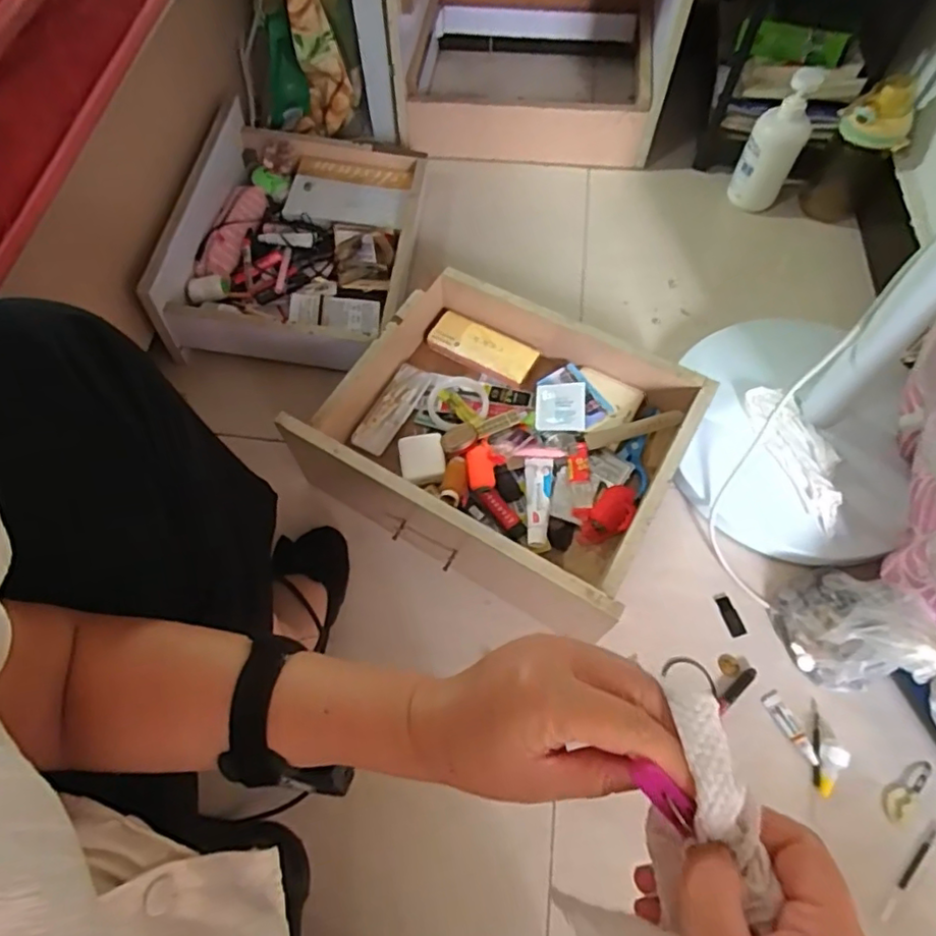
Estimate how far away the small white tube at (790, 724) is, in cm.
62.9
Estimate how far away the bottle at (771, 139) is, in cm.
91.2
